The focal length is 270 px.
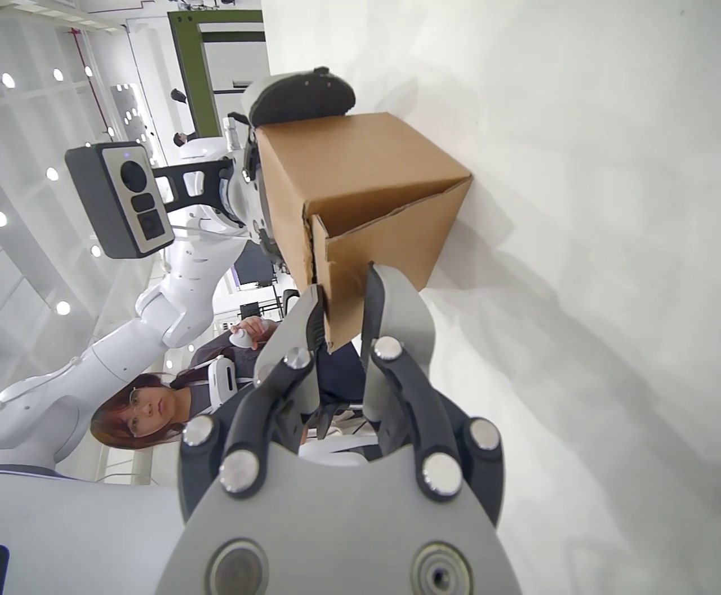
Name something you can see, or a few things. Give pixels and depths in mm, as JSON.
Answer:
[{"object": "carton", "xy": [361, 168], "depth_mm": 110}]

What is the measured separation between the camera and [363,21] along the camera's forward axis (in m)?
0.16

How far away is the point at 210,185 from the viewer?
225mm

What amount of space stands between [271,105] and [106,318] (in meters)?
6.64

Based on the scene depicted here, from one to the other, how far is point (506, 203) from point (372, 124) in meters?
0.09

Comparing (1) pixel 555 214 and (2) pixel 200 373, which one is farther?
(2) pixel 200 373

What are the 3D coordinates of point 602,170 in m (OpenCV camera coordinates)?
(0.073, -0.034, 0.070)

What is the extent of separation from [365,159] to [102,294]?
677.5 cm

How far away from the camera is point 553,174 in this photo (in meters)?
0.08

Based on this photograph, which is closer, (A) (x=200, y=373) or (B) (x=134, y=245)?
(B) (x=134, y=245)

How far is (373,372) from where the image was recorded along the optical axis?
8.4cm

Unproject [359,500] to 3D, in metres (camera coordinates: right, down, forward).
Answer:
(0.002, 0.045, 0.055)

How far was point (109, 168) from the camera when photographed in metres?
0.14

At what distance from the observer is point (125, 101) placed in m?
5.17

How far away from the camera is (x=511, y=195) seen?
0.331ft

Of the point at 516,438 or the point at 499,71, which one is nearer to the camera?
the point at 499,71

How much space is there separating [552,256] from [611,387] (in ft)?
0.16

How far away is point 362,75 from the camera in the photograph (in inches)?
7.18
